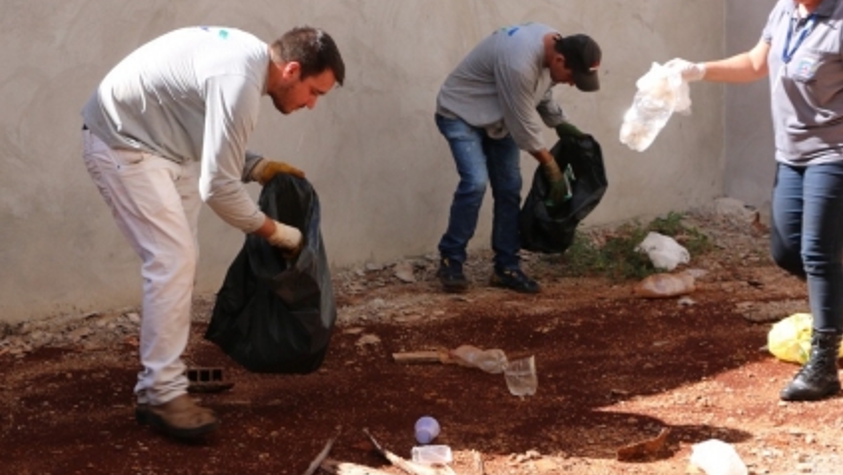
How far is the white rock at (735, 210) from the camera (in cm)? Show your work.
Edge pixels: (713, 206), (758, 215)
Physical span ≈ 33.9 cm
Span in the image = √((758 - 713)² + (215 - 206)²) = 46 px
Focal length ≈ 1470 px
Distance from the camera = focal length × physical span / span in the image = 1470 × 33.9 / 46 = 1083.3 cm
